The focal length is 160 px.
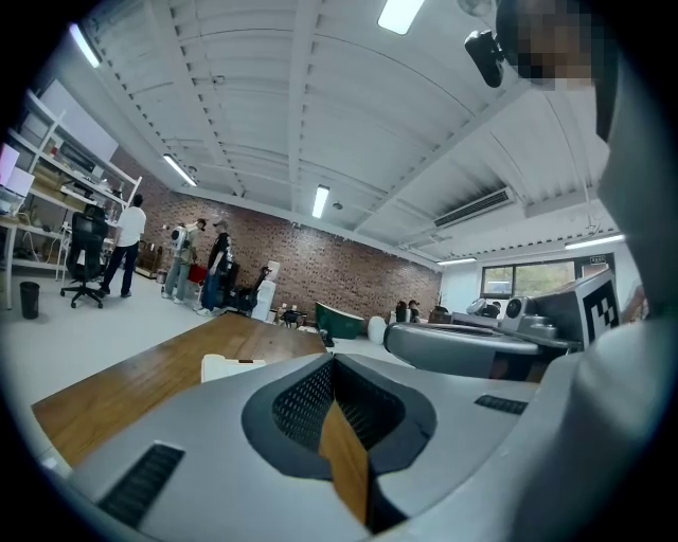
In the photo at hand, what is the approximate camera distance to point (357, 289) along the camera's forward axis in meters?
3.92

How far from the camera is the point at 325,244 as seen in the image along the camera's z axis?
3837 millimetres

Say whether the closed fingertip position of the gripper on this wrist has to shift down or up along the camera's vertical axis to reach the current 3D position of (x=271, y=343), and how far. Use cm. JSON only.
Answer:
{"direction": "down", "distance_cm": 28.5}

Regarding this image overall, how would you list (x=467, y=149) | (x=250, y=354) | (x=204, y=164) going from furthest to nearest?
(x=204, y=164) > (x=467, y=149) > (x=250, y=354)

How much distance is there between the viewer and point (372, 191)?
254.5cm

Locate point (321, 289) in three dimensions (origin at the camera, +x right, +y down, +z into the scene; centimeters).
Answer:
(-39.2, 51.5, 370.6)

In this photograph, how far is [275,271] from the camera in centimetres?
317.3

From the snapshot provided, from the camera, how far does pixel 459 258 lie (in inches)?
143.63

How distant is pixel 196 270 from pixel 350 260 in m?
3.34

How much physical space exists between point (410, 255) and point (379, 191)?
2.49m

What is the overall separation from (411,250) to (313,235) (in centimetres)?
271.3

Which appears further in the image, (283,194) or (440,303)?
(440,303)

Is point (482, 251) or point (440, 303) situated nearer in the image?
point (482, 251)

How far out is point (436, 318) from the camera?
1.49 m

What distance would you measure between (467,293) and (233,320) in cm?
508.9

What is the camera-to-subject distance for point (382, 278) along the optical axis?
412.5cm

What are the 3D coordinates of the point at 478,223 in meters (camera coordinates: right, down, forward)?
(2.163, -0.678, 1.954)

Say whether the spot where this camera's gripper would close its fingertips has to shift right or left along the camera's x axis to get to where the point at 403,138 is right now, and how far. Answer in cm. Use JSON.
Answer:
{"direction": "right", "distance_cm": 72.2}

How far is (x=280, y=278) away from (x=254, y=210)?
179.6 cm

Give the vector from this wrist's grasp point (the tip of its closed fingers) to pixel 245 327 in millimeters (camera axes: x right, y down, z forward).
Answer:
(-475, 249, 600)

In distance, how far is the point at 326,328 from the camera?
3.11 m

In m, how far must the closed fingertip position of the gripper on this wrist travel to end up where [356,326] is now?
3.58

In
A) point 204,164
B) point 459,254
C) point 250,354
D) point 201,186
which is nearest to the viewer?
point 250,354

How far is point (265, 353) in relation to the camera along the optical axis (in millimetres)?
542

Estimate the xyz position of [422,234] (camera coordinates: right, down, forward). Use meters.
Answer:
(1.825, -0.724, 3.201)

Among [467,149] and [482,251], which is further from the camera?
[482,251]

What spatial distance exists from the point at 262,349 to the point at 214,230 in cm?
394.2
